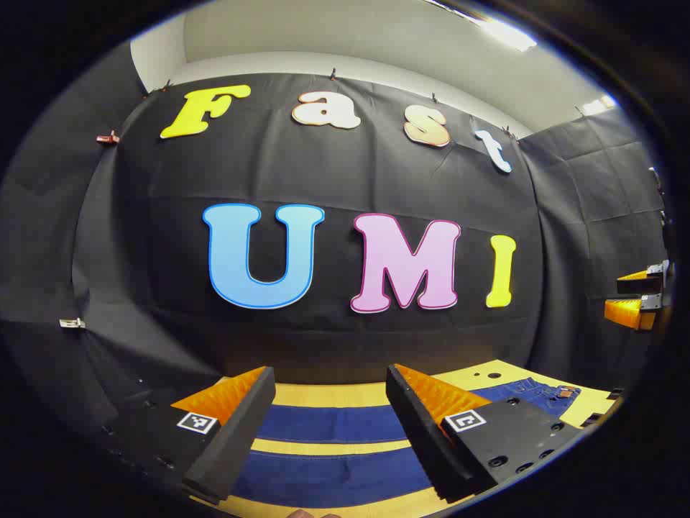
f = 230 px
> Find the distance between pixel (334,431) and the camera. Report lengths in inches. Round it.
approximately 15 inches
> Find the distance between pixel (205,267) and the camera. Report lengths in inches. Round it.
approximately 22 inches
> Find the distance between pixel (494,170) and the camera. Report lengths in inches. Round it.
approximately 28 inches
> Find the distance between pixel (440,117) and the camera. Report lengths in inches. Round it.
approximately 27 inches
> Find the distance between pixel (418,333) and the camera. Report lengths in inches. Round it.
approximately 27 inches
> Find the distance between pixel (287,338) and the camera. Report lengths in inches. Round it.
approximately 24 inches
